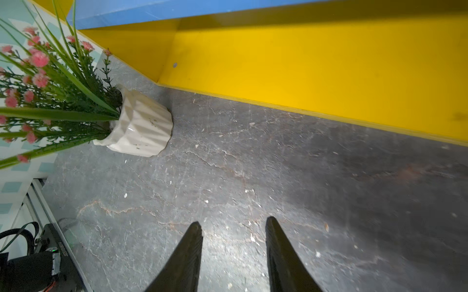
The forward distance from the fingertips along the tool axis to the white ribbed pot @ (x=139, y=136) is 15 cm.
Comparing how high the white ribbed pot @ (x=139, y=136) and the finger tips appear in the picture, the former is higher.
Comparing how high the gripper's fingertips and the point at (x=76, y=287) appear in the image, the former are higher.
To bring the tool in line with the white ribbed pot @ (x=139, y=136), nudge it left.
